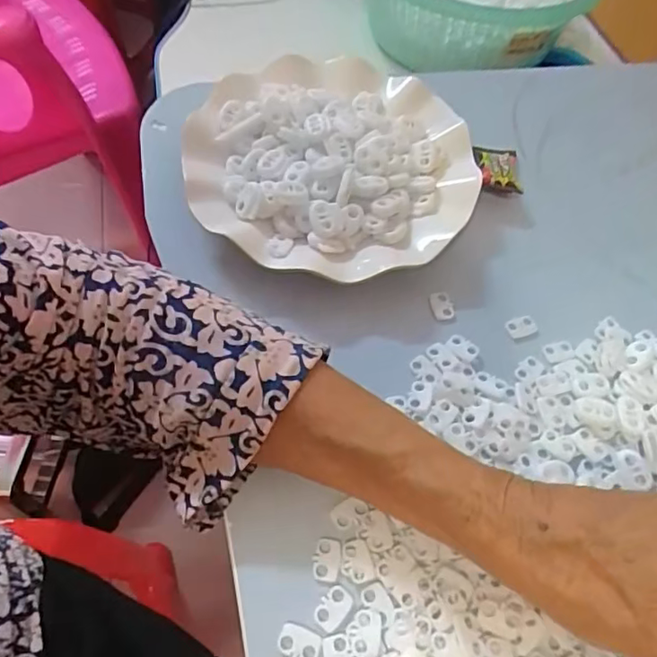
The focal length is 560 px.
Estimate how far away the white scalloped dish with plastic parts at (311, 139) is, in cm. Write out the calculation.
Edges: (183, 173), (481, 173)
Physical size ≈ 19.6 cm
Size in the image = 481 - 183 = 298 px
Distance from the camera = focal length * physical size / size in the image = 560 * 19.6 / 298 = 36.8 cm
